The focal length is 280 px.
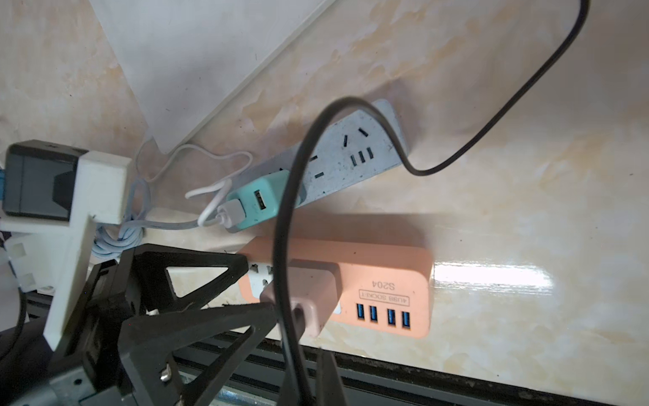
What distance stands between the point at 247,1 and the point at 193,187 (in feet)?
0.58

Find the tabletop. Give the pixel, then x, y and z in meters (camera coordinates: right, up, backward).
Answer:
(569, 163), at (0.154, 0.023, -0.190)

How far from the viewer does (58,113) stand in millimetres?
387

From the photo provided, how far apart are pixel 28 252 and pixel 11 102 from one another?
48.5 centimetres

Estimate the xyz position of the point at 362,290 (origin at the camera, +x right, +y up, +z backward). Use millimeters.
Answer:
(26, -58, -202)

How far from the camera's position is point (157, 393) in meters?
0.13

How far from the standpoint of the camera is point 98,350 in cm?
14.2

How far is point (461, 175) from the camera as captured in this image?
0.696ft

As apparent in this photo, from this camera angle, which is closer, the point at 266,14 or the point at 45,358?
the point at 45,358

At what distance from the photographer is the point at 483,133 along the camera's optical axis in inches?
8.02

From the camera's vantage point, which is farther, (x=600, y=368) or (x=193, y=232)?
(x=193, y=232)

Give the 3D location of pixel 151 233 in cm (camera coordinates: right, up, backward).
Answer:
(-22.2, -3.6, -35.0)

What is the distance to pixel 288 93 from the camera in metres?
0.25

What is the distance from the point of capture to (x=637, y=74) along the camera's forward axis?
0.17 meters

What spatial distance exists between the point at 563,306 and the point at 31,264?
32.6 centimetres

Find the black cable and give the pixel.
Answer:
(283, 212)

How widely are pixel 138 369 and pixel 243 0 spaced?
258 millimetres

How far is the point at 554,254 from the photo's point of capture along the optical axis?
199 mm

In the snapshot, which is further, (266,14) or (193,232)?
(193,232)
